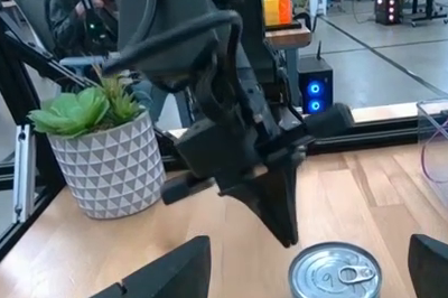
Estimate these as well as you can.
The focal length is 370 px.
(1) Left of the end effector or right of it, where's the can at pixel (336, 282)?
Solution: Right
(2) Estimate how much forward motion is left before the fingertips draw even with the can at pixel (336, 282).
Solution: 0.183 metres
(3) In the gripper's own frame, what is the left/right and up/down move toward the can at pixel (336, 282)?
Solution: 0.041 metres right, then 0.141 metres down
